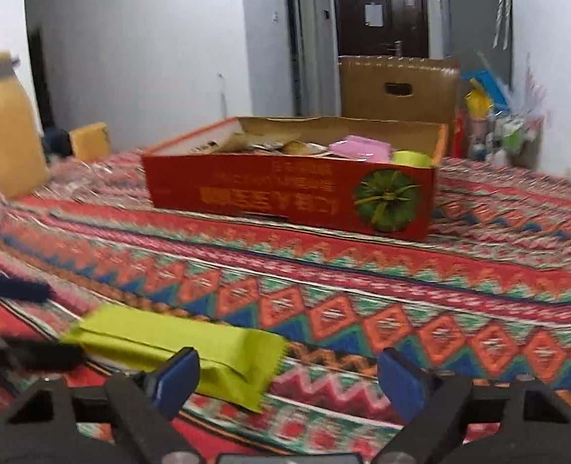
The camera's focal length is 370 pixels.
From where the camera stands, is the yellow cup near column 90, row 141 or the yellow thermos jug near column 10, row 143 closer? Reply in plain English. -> The nearer one is the yellow thermos jug.
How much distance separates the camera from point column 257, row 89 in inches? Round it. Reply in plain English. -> Point column 257, row 89 sits about 111 in away.
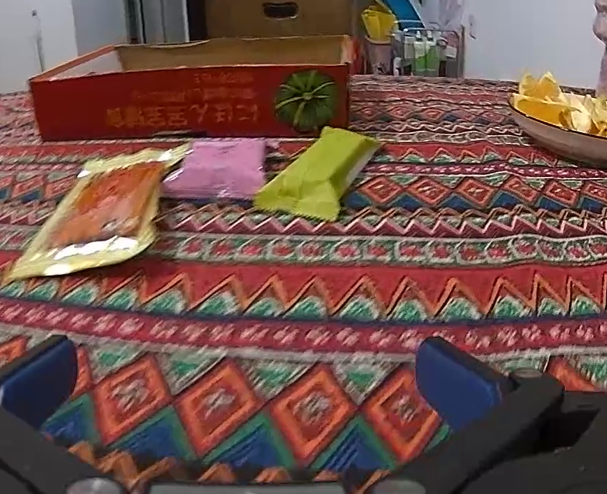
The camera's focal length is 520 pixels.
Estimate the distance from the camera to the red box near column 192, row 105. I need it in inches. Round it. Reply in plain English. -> Roughly 18 in from the viewpoint.
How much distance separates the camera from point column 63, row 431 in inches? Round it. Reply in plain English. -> Roughly 7 in.
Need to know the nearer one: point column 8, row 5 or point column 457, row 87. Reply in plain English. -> Point column 457, row 87 is nearer the lens.
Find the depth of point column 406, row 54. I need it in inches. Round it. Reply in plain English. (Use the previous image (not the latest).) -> Somewhere near 158 in.
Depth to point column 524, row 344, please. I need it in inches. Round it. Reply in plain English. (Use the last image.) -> It's 9 in away.
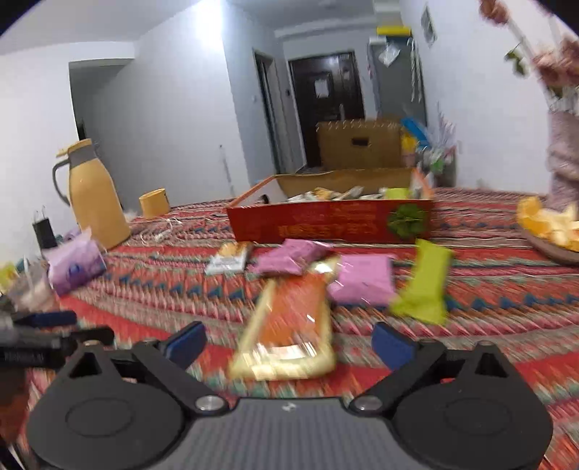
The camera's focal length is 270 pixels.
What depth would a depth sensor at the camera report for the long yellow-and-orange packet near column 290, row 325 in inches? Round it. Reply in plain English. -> About 10 in from the camera.
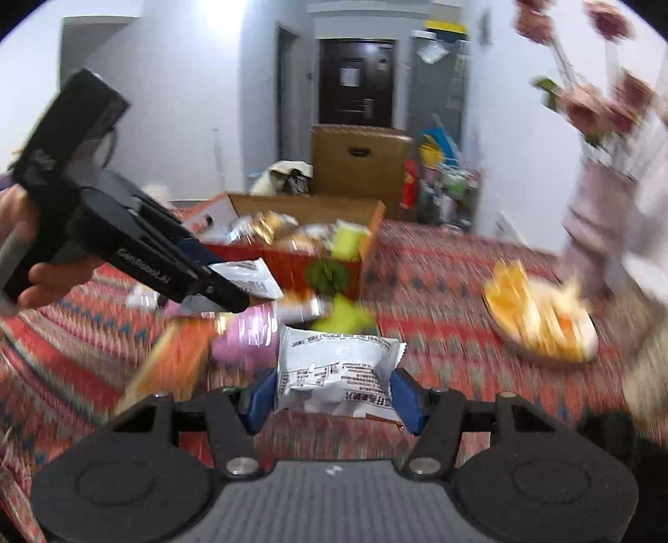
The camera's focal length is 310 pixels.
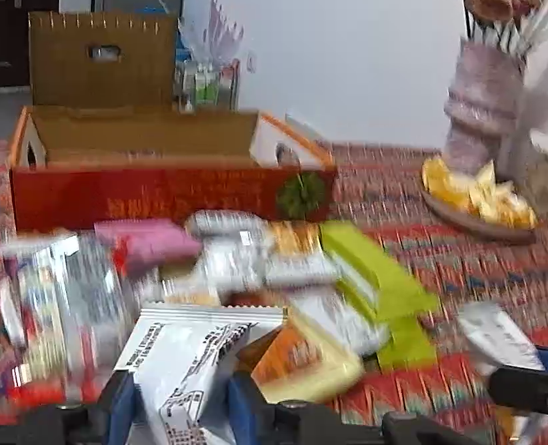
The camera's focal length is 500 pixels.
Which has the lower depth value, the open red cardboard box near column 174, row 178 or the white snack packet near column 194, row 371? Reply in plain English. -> The white snack packet is closer to the camera.
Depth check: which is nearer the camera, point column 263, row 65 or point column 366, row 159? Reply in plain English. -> I'd say point column 366, row 159.
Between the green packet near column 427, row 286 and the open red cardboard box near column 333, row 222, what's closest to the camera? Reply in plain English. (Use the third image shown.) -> Going with the green packet.
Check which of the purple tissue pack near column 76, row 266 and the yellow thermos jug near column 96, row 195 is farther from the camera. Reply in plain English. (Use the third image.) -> The yellow thermos jug lies farther out.
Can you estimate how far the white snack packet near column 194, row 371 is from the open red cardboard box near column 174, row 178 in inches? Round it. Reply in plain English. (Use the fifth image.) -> Roughly 13 in.
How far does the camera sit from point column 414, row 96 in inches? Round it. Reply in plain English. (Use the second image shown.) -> Estimated at 24 in.
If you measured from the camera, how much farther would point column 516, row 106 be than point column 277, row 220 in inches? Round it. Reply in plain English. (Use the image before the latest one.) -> The gap is 19 in.
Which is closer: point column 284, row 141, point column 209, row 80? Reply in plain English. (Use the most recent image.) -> That would be point column 284, row 141.
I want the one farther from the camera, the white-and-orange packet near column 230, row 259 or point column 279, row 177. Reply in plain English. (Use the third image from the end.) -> Point column 279, row 177 is further.
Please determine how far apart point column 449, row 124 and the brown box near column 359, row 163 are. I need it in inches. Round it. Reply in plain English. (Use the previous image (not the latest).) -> Around 76 in.
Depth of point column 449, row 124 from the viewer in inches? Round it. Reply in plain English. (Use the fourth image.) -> Estimated at 94 in.
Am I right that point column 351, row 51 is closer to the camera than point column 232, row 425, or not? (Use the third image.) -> no
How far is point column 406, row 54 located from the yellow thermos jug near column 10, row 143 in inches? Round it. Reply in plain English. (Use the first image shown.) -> Somewhere around 177 in.
